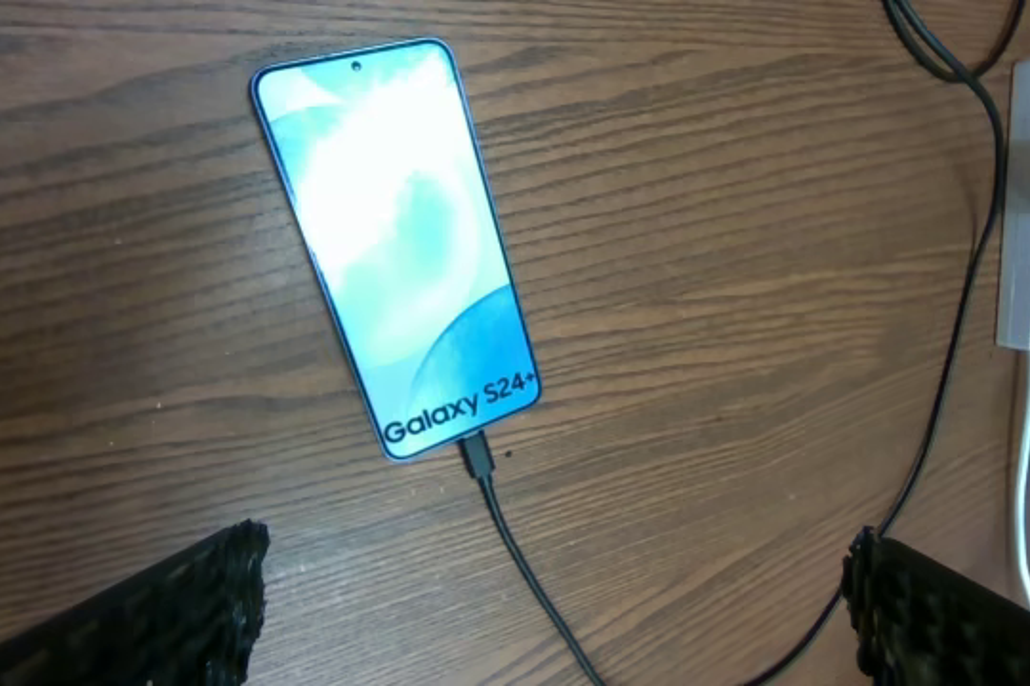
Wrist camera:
- the phone at (x=363, y=107) grip opening (inches): 2.9
- length (the phone at (x=363, y=107)) (inches): 6.1
